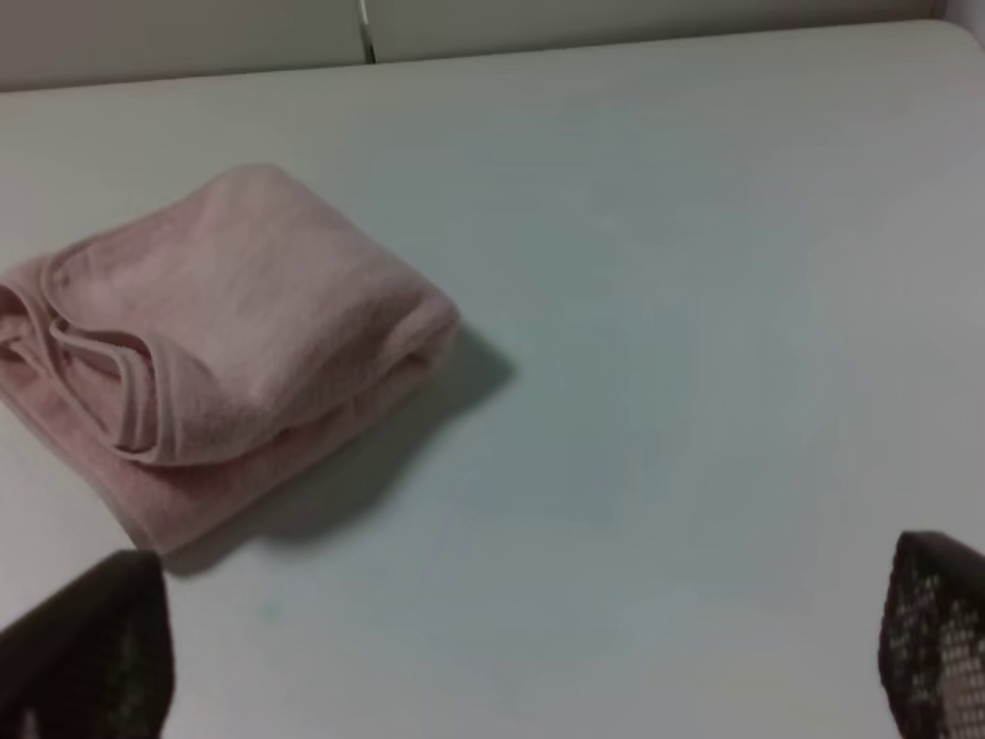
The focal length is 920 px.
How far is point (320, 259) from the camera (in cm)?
46.0
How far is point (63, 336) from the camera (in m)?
0.430
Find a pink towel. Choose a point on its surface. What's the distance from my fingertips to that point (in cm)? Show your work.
Where the fingertips would meet: at (526, 614), depth ≈ 12.0 cm
Pink towel: at (203, 347), depth ≈ 43.0 cm
Ahead = object depth − fingertip depth = 43.0 − 12.0 = 31.0 cm
Right of the fingertips ≈ -13.7 cm
Down from the fingertips ≈ -4.4 cm
Total distance = √(ahead² + right² + down²) = √(31.0² + (-13.7)² + (-4.4)²) = 34.2 cm
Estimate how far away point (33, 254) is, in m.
0.557
